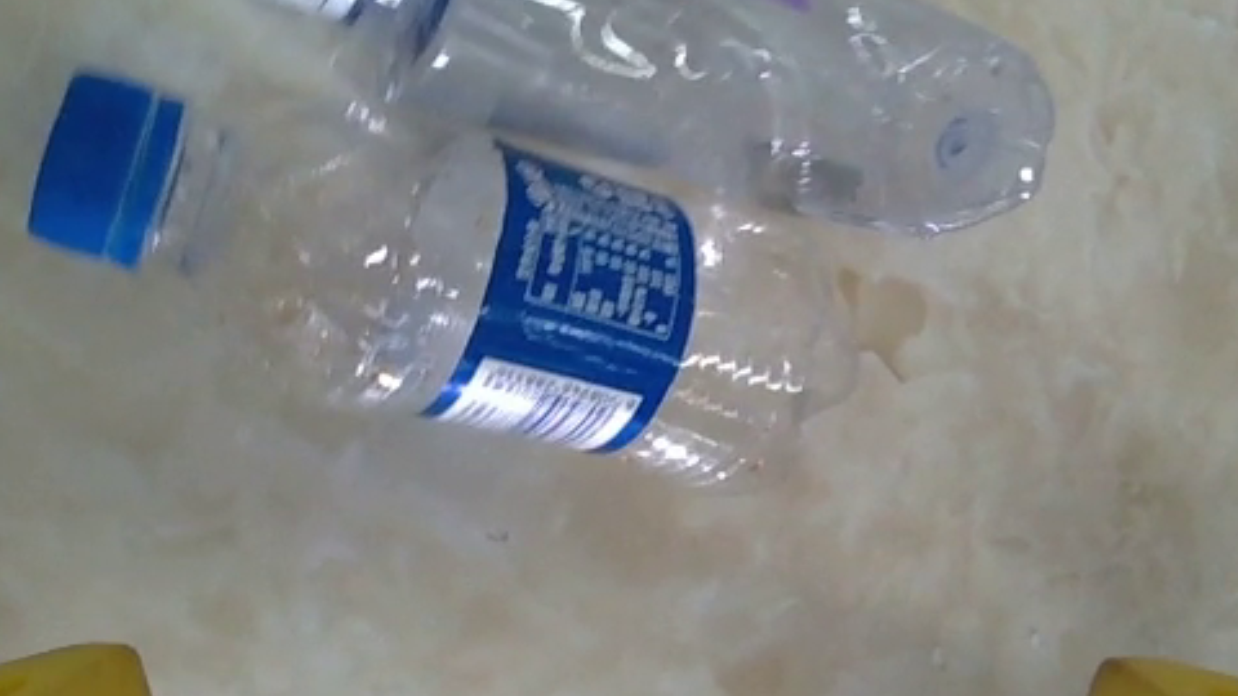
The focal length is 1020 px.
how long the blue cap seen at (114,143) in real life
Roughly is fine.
That's around 3 centimetres.

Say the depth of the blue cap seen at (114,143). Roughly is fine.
Approximately 16 centimetres.

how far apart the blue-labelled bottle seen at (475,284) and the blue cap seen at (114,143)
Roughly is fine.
Looks like 6 centimetres.

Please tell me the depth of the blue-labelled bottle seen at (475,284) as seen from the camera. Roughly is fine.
Roughly 17 centimetres.

